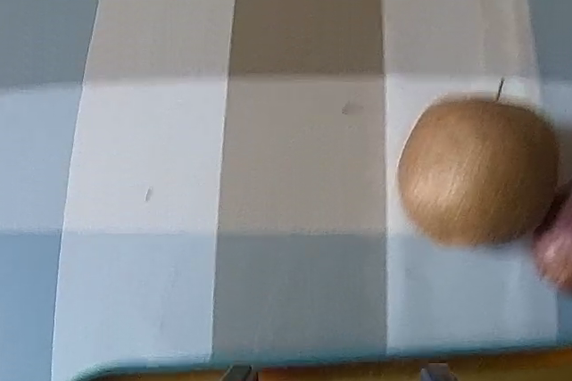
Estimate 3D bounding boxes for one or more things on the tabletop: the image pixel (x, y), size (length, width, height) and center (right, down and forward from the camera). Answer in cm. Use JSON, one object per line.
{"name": "brown round fruit", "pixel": [472, 171], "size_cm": [5.0, 4.6, 4.7], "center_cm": [6.5, -0.3, 22.6]}

